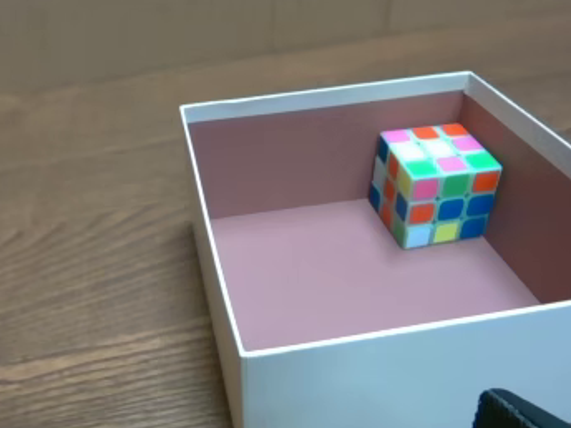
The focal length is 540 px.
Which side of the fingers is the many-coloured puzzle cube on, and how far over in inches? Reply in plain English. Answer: Seen from the wrist camera, the many-coloured puzzle cube is offset from the fingertips by 5.2 inches to the right.
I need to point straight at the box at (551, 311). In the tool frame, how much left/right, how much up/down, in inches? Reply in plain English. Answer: The in-plane displacement from the gripper axis to the box at (551, 311) amounts to 4.8 inches to the right and 1.6 inches down.
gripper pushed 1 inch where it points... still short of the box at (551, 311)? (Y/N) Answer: Y.
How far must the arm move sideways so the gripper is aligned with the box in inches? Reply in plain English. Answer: The arm's lateral step to align the jaws with the box is 4.8 inches to the right.
